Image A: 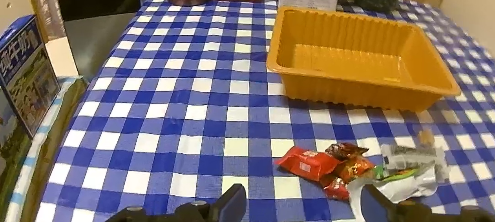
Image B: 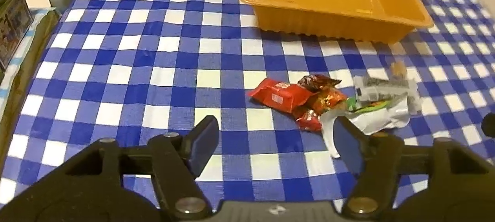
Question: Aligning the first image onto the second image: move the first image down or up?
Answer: Up.

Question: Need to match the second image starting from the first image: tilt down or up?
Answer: Down.

